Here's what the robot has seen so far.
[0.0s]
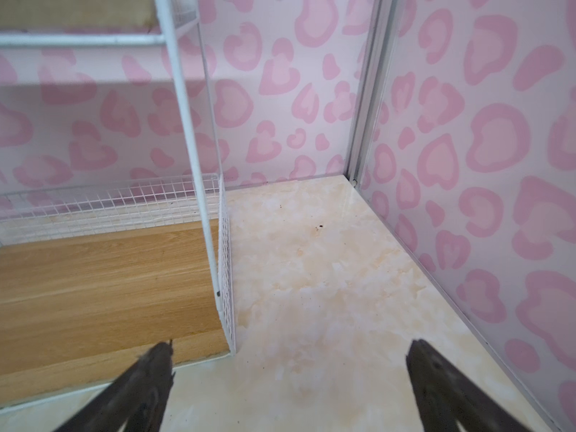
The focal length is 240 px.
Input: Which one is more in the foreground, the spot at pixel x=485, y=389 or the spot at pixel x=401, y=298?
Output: spot at pixel x=485, y=389
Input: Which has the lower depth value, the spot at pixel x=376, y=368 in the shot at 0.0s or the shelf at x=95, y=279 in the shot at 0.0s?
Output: spot at pixel x=376, y=368 in the shot at 0.0s
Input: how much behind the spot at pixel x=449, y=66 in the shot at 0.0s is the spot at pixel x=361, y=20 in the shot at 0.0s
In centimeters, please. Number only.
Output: 7.6
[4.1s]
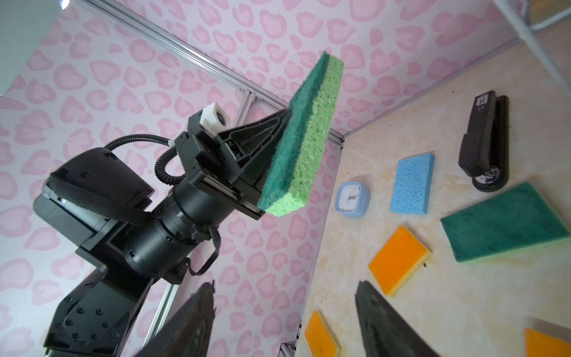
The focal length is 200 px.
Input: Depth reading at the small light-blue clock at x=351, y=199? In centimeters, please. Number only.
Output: 54.7
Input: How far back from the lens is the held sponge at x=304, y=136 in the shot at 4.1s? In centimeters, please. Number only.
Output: 13.4
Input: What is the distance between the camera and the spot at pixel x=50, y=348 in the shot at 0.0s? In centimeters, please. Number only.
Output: 23.0
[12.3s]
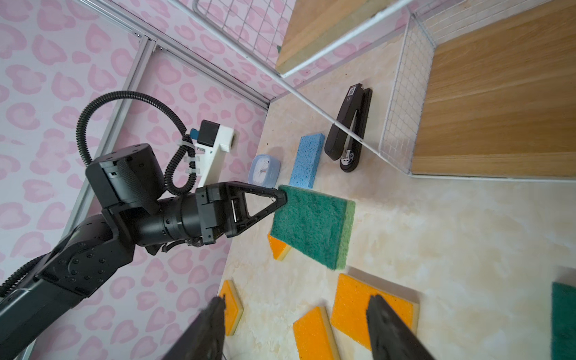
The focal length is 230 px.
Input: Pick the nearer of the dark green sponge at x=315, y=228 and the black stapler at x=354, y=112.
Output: dark green sponge
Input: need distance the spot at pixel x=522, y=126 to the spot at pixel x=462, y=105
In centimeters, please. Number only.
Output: 6.9
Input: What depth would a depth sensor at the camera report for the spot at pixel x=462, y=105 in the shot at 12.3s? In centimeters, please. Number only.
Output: 28.9
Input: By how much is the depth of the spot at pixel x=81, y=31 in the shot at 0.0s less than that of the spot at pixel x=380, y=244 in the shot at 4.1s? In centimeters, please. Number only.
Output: 36.8
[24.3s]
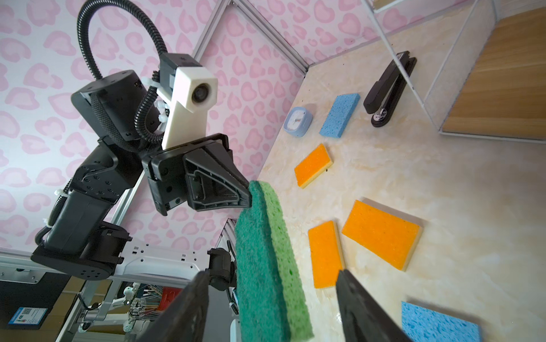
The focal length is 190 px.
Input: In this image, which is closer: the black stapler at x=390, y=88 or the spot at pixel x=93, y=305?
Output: black stapler at x=390, y=88
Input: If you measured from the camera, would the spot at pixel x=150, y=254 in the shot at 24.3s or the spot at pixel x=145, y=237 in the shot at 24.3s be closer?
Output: spot at pixel x=150, y=254 in the shot at 24.3s
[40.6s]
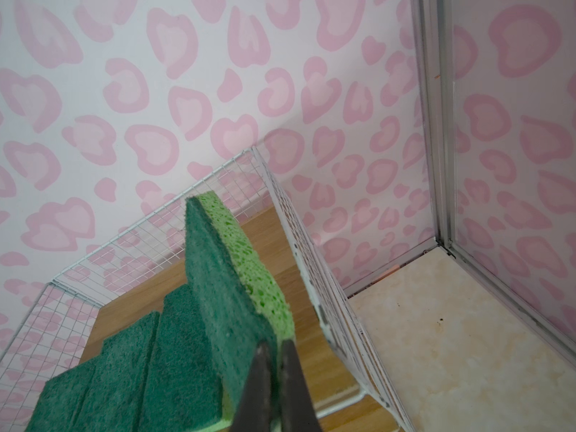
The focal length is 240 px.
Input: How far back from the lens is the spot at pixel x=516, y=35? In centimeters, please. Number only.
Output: 28.0
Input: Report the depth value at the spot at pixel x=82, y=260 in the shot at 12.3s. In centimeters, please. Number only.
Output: 27.0
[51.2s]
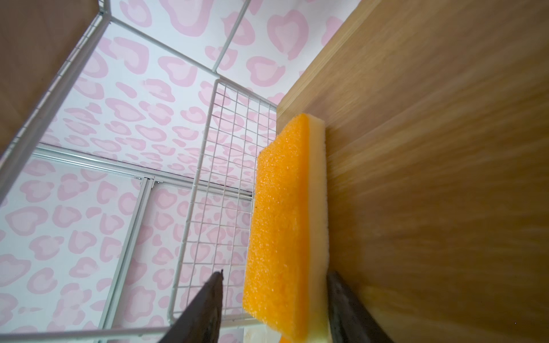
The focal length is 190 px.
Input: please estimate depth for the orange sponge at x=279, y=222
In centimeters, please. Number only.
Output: 12.3
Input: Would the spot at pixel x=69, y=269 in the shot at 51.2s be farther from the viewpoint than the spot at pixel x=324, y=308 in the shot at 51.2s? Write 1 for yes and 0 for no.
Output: 1
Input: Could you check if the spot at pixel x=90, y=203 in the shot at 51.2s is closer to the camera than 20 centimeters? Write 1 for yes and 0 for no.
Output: 0
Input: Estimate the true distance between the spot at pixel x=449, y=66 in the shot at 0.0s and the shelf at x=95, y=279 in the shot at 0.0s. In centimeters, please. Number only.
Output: 50.2
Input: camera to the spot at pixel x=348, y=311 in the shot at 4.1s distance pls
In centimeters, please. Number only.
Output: 46.8
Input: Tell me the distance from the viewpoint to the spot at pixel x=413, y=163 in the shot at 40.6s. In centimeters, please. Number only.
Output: 49.1
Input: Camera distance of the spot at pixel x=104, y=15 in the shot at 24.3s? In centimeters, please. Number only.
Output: 56.9
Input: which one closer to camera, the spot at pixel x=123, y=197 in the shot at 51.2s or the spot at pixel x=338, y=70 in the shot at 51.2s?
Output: spot at pixel x=338, y=70 in the shot at 51.2s
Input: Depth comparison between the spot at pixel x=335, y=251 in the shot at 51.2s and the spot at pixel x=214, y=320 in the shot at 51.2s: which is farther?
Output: spot at pixel x=335, y=251 in the shot at 51.2s
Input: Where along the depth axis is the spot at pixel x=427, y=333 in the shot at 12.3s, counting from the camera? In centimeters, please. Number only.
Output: 26.2
